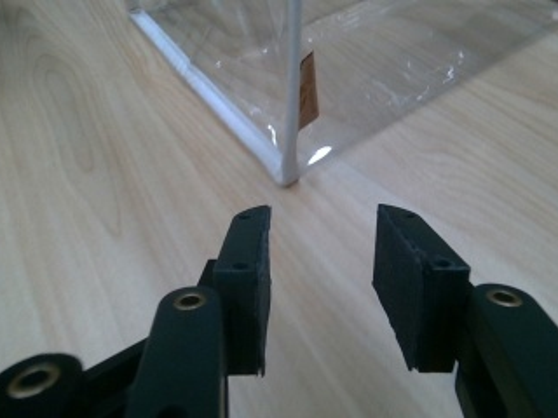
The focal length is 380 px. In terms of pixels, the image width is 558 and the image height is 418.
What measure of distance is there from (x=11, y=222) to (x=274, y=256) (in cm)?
13.5

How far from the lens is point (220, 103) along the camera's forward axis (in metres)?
0.225

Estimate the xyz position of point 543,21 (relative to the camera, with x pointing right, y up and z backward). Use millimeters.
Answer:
(174, 124, -243)

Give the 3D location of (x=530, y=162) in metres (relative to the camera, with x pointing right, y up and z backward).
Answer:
(0.126, 0.023, -0.184)

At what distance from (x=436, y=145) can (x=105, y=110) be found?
19.3 cm

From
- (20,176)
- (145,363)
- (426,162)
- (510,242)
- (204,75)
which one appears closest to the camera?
(145,363)

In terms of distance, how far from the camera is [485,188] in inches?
7.00

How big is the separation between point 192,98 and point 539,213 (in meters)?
0.195

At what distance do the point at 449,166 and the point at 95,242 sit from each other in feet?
0.579

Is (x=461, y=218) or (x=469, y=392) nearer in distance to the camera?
(x=469, y=392)

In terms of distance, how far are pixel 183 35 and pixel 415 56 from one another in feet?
0.520

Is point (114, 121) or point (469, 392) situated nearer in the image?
point (469, 392)

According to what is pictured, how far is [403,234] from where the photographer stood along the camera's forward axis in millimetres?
82

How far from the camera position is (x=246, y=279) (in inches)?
2.82

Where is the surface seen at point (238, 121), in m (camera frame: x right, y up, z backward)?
(-0.023, 0.050, -0.215)

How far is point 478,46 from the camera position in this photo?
0.773 feet

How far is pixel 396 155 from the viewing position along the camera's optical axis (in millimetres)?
193

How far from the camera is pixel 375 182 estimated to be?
186 mm

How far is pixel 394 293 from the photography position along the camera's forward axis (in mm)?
86

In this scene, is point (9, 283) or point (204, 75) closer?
point (9, 283)

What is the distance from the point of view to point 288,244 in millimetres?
171

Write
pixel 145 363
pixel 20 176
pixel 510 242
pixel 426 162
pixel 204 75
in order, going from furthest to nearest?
pixel 204 75 → pixel 20 176 → pixel 426 162 → pixel 510 242 → pixel 145 363

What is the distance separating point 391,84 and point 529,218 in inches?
4.21
